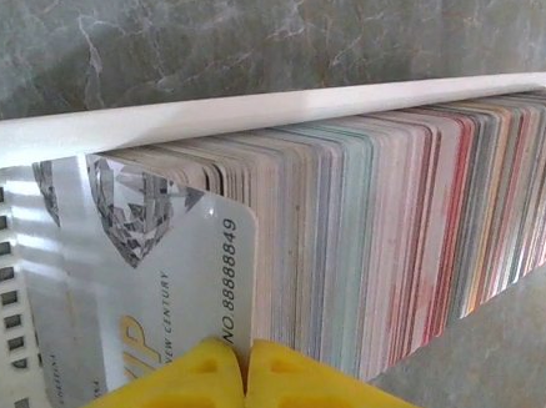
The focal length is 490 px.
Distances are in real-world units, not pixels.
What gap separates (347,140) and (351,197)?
1.5 centimetres

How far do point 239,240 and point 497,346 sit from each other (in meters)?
0.422

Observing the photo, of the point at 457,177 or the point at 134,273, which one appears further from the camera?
the point at 457,177

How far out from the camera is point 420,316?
0.567 feet

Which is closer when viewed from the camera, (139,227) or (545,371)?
(139,227)

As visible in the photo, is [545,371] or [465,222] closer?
[465,222]

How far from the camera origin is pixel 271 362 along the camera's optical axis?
8.3 centimetres

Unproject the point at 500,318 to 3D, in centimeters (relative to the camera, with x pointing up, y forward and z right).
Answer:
(-9.4, 41.5, 18.7)

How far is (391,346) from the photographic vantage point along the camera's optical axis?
0.165 meters

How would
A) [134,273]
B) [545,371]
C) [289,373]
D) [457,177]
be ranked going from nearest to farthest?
[289,373]
[134,273]
[457,177]
[545,371]

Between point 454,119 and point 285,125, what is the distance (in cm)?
5.9

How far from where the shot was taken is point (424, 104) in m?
0.161

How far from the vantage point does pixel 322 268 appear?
4.94 inches

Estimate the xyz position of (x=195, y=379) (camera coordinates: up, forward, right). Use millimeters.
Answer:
(-27, 76, -12)

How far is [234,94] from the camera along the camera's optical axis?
0.160 m

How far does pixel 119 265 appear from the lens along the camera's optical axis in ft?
0.332

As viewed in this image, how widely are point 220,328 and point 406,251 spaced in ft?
0.266

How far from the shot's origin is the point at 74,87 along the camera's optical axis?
124mm

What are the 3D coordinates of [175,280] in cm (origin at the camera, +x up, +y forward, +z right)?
(-1.4, 9.2, -1.9)

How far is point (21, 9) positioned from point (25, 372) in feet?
0.326

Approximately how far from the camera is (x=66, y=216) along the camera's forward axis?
107 millimetres

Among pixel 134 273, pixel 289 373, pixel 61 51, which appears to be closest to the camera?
pixel 289 373

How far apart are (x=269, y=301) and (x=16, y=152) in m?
0.063
